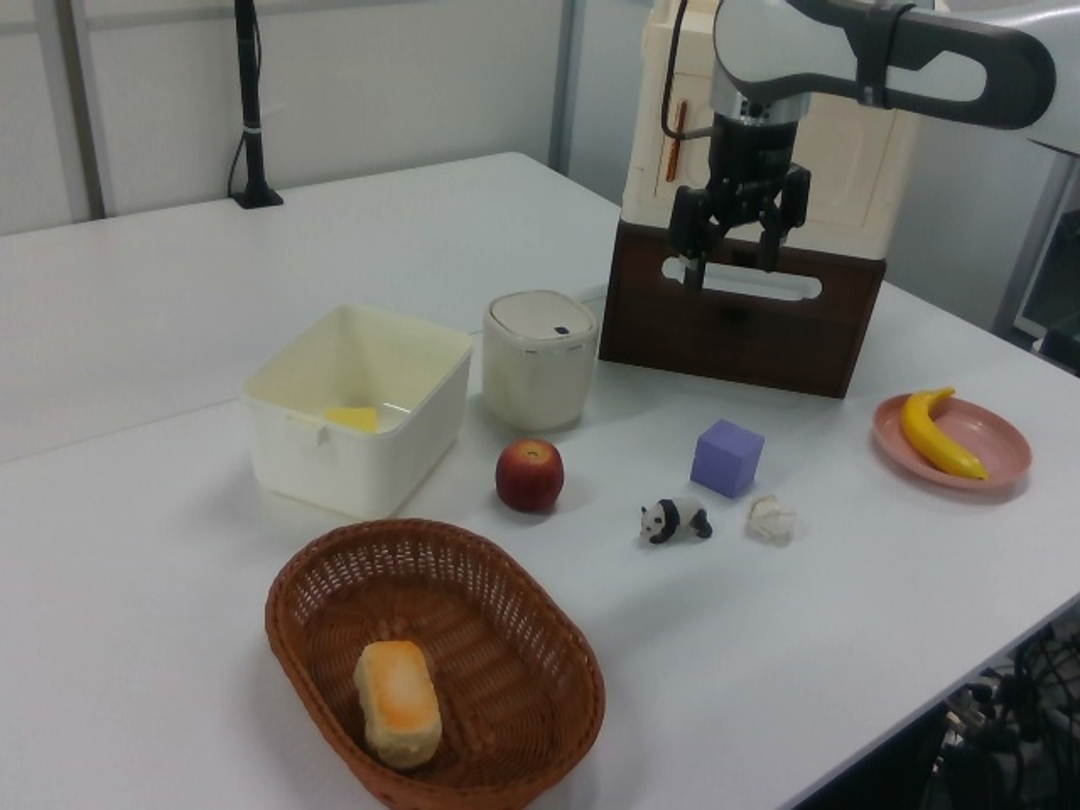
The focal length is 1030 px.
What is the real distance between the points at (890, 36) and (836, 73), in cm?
4.5
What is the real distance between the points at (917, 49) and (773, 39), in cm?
10.5
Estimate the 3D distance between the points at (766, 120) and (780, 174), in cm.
6.0
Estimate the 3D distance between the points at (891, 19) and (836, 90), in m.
0.06
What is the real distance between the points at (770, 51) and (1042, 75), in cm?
18.4
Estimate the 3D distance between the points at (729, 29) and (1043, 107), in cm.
22.4
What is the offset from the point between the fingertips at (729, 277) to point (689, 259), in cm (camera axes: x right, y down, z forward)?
-4.6, -1.2, -4.2
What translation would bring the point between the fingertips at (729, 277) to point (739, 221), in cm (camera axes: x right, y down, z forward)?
0.0, -4.6, -5.0
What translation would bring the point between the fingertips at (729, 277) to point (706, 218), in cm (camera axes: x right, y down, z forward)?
-3.0, -5.0, -4.3
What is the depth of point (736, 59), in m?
0.75
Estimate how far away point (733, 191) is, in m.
0.94
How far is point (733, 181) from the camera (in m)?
0.93
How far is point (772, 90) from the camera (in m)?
0.75
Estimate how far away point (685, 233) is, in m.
0.94
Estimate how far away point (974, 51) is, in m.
0.63
